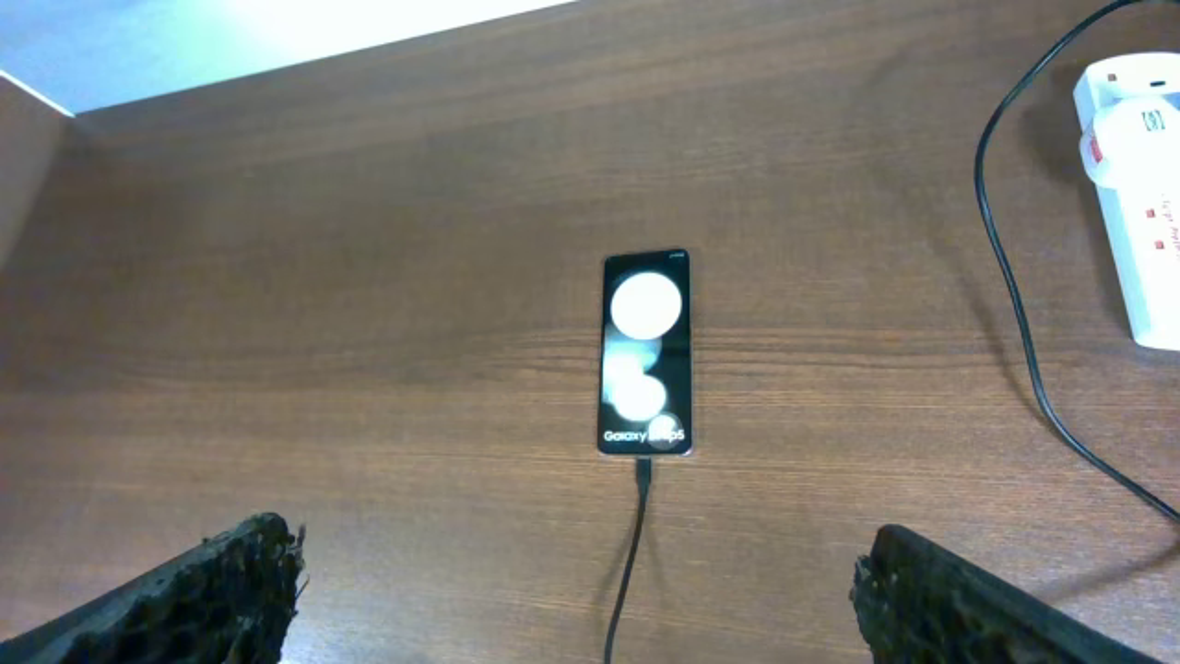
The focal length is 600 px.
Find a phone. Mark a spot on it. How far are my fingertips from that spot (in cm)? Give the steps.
Where the fingertips would meet: pixel (583, 550), depth ≈ 9.5 cm
Phone: pixel (646, 369), depth ≈ 46.1 cm
Forward = object depth - fingertip depth = 46.1 - 9.5 = 36.6 cm
Right of the fingertips ≈ 4.8 cm
Down from the fingertips ≈ -0.5 cm
Distance = √(forward² + right² + down²) = √(36.6² + 4.8² + (-0.5)²) = 36.9 cm
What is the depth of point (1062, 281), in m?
0.40
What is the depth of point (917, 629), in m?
0.08
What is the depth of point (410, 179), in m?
0.62
